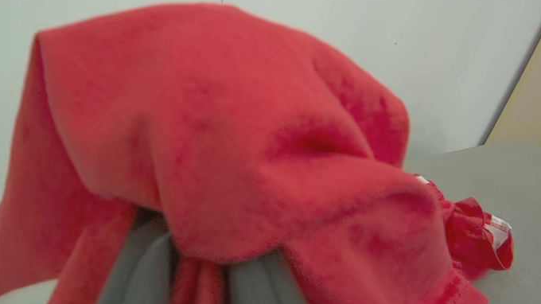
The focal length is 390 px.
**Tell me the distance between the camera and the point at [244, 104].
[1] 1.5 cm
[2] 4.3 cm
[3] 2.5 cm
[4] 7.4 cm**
4

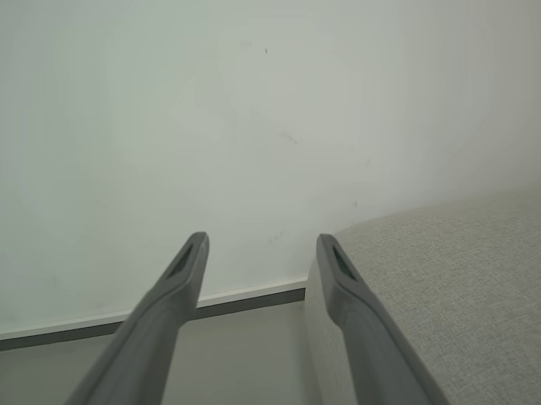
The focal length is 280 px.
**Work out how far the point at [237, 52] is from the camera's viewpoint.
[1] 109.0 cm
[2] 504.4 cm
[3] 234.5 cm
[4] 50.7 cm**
4

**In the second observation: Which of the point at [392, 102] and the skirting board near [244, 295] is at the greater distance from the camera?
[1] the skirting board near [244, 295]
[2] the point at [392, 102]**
1

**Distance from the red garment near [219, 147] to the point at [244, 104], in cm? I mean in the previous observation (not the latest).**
0.9 cm

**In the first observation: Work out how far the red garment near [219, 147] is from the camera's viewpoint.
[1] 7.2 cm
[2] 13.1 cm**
1

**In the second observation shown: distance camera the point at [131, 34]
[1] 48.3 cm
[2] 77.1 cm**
1

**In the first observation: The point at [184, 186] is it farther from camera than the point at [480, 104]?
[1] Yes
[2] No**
2

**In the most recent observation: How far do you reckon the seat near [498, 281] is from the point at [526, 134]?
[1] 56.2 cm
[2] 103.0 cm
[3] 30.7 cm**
1

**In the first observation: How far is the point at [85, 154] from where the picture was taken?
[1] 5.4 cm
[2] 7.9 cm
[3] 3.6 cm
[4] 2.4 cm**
2

